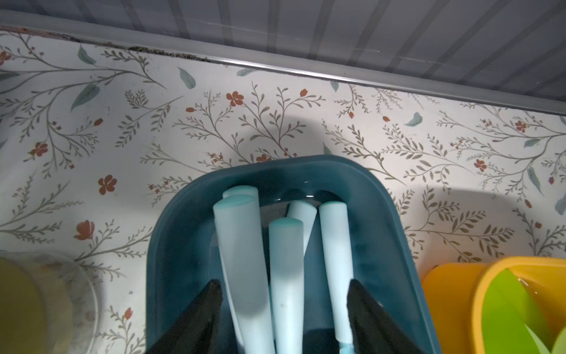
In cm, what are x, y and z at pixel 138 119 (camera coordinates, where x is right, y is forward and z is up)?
(-14.7, 20.2, 5.5)

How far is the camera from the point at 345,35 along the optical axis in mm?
240

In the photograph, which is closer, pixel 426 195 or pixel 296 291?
pixel 296 291

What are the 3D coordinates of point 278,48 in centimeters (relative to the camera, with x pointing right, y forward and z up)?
(-0.6, 26.2, 15.8)

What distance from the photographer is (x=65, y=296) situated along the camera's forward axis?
13.5cm

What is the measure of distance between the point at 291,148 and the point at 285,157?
0.011m

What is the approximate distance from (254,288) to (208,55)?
0.840ft

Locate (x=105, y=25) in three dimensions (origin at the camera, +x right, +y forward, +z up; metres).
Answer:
(-0.218, 0.244, 0.173)

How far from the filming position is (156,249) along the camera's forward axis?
116 millimetres

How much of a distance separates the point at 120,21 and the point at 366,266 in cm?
38.1

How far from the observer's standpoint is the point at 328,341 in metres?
0.170

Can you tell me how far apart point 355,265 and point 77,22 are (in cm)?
40.9

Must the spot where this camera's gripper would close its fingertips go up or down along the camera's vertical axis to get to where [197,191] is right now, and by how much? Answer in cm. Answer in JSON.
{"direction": "up", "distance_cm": 4.1}

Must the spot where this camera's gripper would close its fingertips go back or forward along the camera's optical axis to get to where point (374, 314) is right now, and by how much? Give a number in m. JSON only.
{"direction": "back", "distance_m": 0.025}

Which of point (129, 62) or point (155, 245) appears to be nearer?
point (155, 245)

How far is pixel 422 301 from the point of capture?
127mm

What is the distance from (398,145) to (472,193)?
0.317 ft

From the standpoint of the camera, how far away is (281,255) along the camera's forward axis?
138 millimetres

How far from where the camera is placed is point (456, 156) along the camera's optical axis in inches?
9.28

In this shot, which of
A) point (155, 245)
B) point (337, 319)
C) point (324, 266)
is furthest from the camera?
point (324, 266)

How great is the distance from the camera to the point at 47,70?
0.203 meters

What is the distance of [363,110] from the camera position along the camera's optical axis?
0.237 meters

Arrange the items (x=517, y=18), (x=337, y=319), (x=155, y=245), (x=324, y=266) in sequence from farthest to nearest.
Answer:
(x=517, y=18) > (x=324, y=266) > (x=337, y=319) > (x=155, y=245)

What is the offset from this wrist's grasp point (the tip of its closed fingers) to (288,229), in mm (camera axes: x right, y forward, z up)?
(4, 44, 16)

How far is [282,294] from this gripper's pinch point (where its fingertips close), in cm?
4.6

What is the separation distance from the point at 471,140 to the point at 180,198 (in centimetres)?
32.6

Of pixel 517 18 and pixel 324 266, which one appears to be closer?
pixel 324 266
